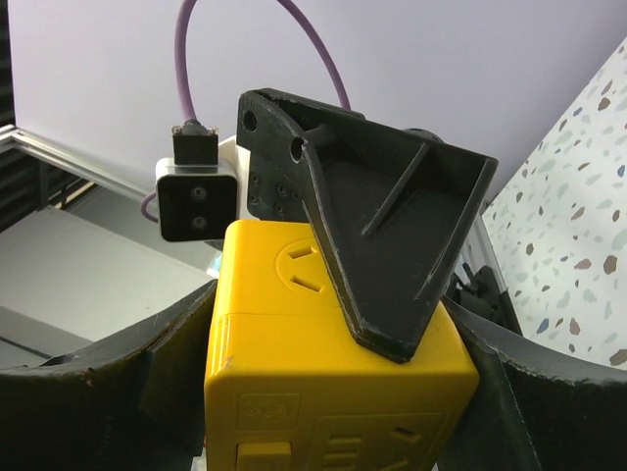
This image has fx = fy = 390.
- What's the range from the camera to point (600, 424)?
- Around 5 cm
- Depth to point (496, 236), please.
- Around 62 cm
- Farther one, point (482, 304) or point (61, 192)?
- Point (61, 192)
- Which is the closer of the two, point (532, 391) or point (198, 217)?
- Point (532, 391)
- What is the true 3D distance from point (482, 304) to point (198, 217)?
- Around 43 cm
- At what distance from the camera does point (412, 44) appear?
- Around 61 cm
